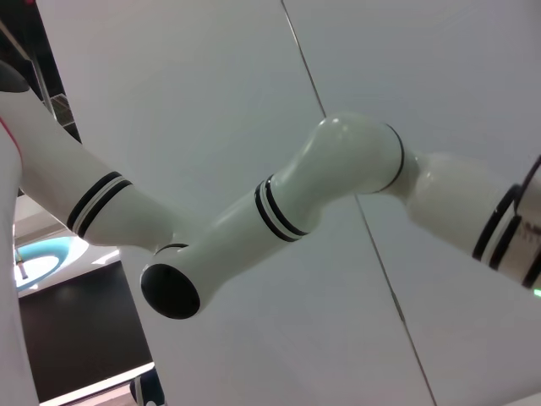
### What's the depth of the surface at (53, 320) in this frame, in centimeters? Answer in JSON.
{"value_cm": 317.4}

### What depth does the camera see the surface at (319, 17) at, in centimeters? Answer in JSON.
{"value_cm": 85.6}

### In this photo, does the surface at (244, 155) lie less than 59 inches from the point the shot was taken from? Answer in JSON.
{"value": true}

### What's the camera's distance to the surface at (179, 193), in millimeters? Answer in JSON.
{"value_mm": 861}

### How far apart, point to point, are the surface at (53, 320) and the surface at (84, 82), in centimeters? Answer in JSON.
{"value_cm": 269.6}

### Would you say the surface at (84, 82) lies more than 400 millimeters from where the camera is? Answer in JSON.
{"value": true}

